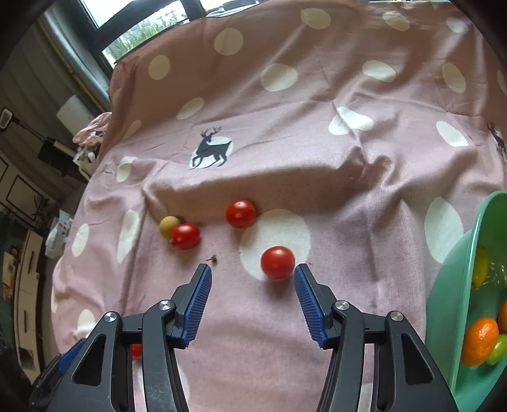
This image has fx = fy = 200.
To help someone find the yellow fruit at 168,223, should I tell them to look left of the tomato at 277,260 in the image?
=> Yes.
If x-coordinates increased from the right edge toward the left edge, would the tomato at 277,260 have a lower x-coordinate than the yellow fruit at 168,223?
=> Yes.
